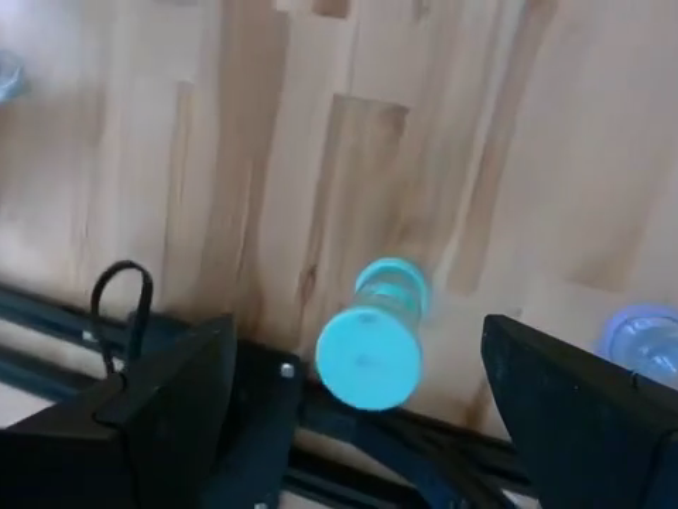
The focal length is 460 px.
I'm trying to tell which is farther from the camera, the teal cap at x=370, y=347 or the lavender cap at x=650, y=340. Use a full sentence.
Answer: Comparing the lavender cap at x=650, y=340 and the teal cap at x=370, y=347, the more distant object is the lavender cap.
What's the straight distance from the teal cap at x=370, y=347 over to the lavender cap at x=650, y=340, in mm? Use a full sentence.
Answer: The real-world distance between the teal cap at x=370, y=347 and the lavender cap at x=650, y=340 is approximately 152 millimeters.
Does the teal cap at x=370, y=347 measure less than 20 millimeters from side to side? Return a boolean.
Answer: False
